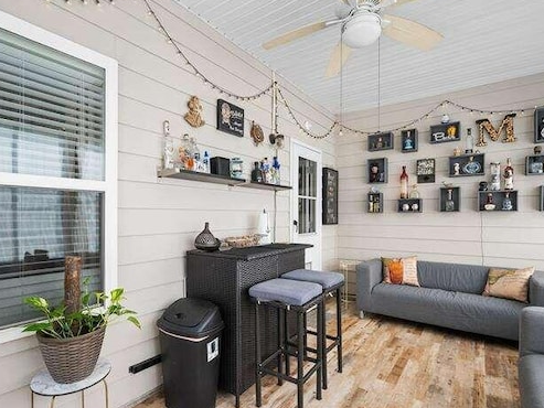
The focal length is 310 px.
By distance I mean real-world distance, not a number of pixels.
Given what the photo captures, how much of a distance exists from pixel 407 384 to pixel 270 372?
1.14m

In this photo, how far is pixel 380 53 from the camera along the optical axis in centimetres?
330

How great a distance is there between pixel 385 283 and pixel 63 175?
372 centimetres

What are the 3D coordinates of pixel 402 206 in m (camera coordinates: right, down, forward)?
(1.77, 0.04, 4.54)

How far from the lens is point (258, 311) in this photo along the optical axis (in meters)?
2.19

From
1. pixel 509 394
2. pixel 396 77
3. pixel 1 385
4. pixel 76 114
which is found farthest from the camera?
pixel 396 77

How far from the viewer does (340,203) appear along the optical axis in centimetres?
504

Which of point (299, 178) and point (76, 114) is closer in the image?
point (76, 114)

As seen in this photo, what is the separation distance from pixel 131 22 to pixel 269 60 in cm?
161

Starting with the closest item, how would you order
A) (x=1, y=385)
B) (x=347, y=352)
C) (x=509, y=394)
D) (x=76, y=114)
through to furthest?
(x=1, y=385)
(x=76, y=114)
(x=509, y=394)
(x=347, y=352)

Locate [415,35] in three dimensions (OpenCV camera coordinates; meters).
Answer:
(1.02, -1.21, 2.37)

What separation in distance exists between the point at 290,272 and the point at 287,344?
0.56 meters

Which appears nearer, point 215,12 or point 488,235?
point 215,12

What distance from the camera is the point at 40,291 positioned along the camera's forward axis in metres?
1.57

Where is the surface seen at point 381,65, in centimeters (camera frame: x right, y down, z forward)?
(117, -151, 357)

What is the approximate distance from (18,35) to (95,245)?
118cm

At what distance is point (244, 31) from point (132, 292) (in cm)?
237

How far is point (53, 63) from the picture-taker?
1.64 meters

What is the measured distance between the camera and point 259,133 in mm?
3241

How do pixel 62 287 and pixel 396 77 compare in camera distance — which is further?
pixel 396 77

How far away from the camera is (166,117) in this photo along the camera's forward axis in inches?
88.2

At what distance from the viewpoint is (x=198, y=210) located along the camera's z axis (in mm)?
2527

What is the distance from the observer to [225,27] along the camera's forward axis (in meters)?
2.70
